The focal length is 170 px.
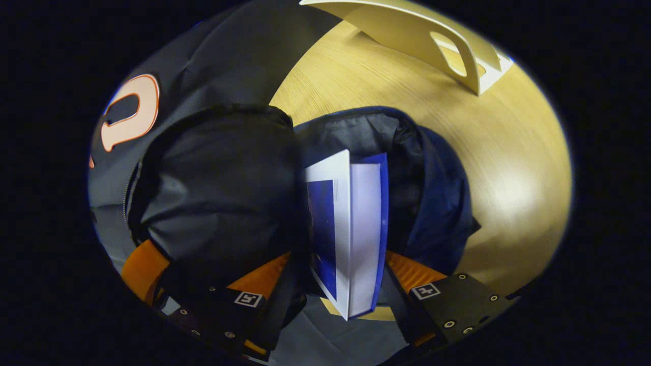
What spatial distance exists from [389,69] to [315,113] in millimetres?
192

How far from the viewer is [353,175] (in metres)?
0.08

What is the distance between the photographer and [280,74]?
0.40 metres

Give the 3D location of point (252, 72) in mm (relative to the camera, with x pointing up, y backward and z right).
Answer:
(396, -339, -226)

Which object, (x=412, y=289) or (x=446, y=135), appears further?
(x=446, y=135)

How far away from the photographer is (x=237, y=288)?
0.07m

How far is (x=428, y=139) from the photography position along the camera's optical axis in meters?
0.15

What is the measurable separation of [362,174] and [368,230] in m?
0.04

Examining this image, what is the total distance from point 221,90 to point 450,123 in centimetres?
55.1

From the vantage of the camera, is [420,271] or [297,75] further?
[297,75]

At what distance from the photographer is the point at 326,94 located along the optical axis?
0.974ft

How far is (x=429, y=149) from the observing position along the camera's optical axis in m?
0.15

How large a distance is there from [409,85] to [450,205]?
0.646 feet

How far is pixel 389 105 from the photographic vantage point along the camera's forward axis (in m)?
0.21

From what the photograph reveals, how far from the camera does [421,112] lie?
0.17 meters

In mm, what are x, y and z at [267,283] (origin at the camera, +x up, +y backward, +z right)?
(-69, -81, -37)

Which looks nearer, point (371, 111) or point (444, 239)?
point (444, 239)

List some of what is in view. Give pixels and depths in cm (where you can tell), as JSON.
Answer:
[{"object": "bookshelf", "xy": [433, 46]}, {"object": "blue-and-white book", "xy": [351, 239], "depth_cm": 8.3}, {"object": "table", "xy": [508, 168]}]
